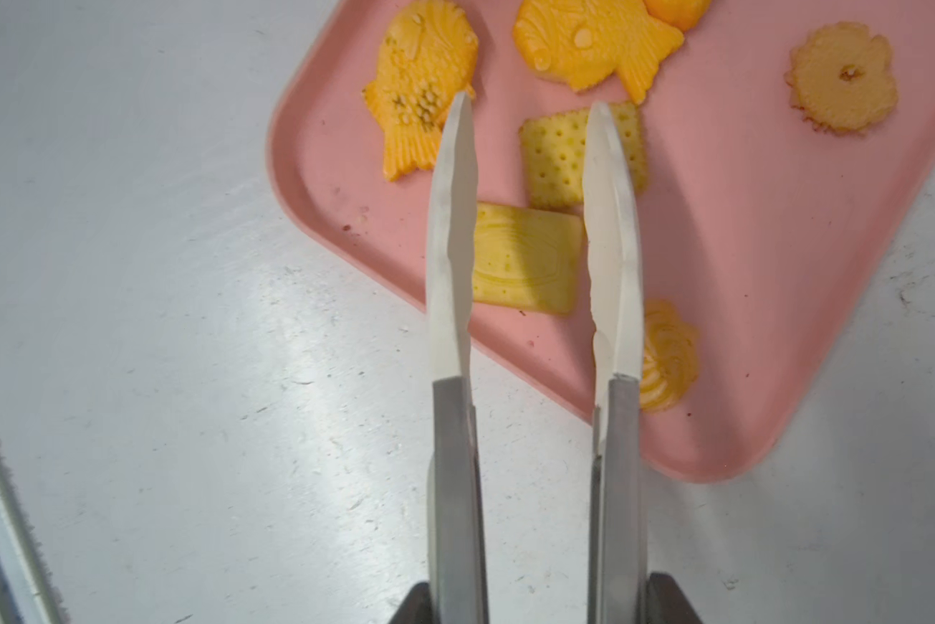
To widen the gap between the swirl located at (671, 356) and the yellow rectangular cookie located at (524, 260), which way in the picture should the swirl located at (671, 356) be slid, right or left? Return JSON.

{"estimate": "right"}

If I crop a thin strip at a time from the right side, which of the swirl located at (671, 356) or the yellow rectangular cookie located at (524, 260) stays in the picture longer? Return JSON.

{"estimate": "the yellow rectangular cookie"}

